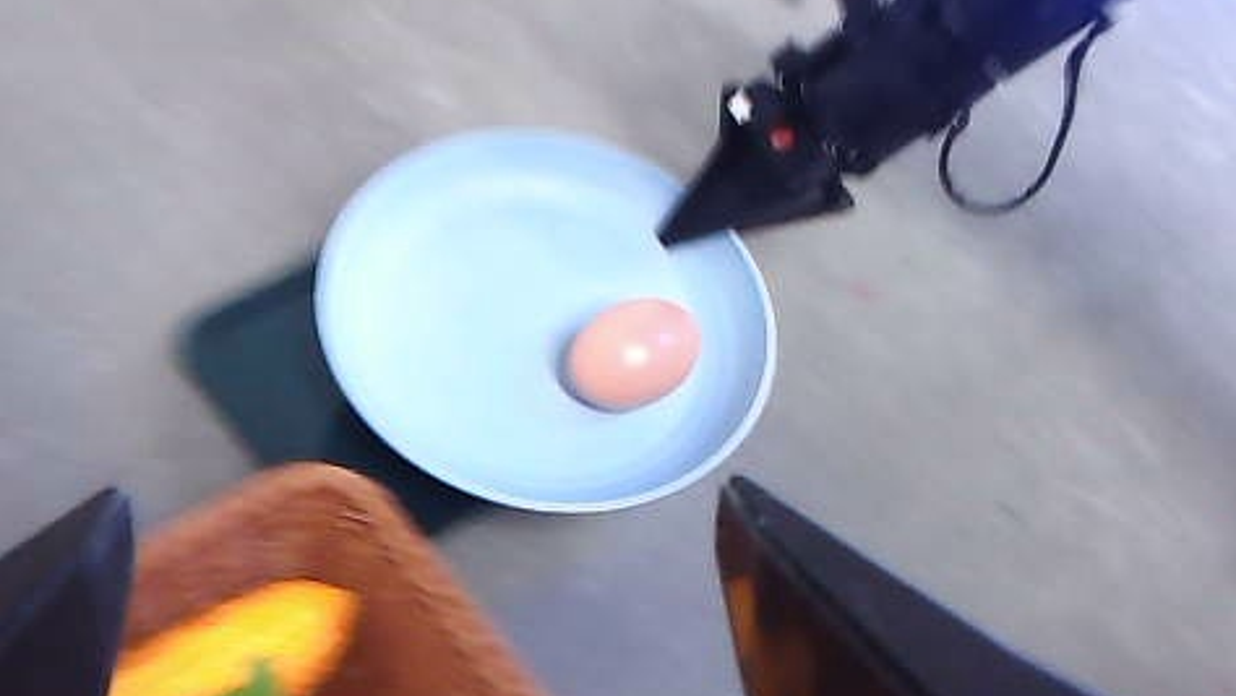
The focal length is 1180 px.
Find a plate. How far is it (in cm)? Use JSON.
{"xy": [475, 254], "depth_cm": 64.4}
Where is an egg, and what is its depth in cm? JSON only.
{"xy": [632, 353], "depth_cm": 56.6}
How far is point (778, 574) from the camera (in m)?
0.106
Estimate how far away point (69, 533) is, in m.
0.113
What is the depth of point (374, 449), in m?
0.556
